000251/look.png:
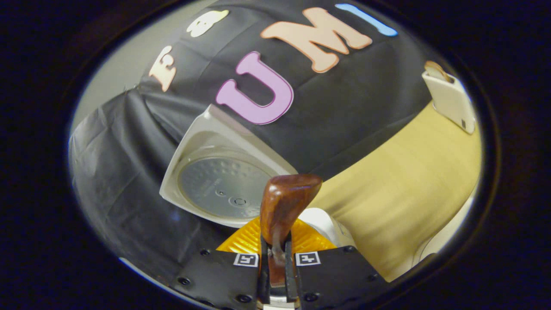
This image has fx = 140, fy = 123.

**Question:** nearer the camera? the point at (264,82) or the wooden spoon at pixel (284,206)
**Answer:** the wooden spoon at pixel (284,206)

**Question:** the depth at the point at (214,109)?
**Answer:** 14.3 centimetres

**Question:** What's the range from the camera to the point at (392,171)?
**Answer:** 31.8 centimetres

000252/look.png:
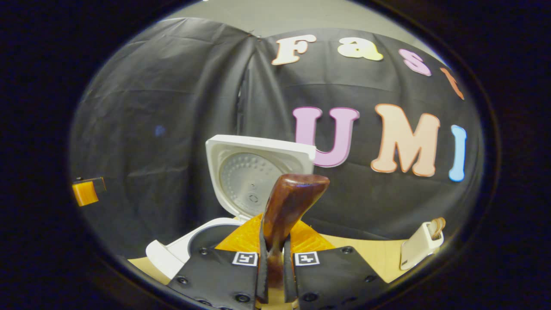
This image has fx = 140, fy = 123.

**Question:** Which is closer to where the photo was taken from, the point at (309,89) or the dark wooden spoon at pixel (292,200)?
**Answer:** the dark wooden spoon at pixel (292,200)

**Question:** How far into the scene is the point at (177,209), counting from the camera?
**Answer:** 67.6 centimetres

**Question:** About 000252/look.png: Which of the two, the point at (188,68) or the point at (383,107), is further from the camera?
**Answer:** the point at (188,68)

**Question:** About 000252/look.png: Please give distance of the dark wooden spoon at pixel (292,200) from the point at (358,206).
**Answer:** 65.1 centimetres

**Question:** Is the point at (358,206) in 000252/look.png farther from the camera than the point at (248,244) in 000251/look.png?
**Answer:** yes

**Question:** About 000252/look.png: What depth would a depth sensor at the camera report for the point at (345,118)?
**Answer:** 54.4 centimetres

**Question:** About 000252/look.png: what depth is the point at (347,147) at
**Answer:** 55.6 centimetres

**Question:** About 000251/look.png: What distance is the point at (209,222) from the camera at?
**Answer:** 60.9 centimetres

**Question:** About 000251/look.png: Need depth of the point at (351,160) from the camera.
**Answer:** 58.4 centimetres

